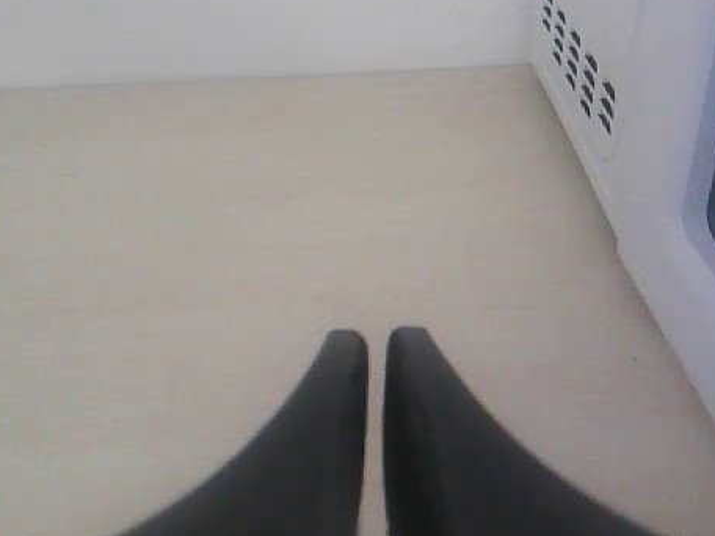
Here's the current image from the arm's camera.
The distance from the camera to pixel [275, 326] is 40cm.
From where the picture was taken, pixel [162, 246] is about 46cm away.
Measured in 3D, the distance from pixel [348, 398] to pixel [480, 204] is 39cm.
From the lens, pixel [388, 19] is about 59cm away.
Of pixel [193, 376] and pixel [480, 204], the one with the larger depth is pixel [480, 204].
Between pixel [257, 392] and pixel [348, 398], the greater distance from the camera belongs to pixel [257, 392].
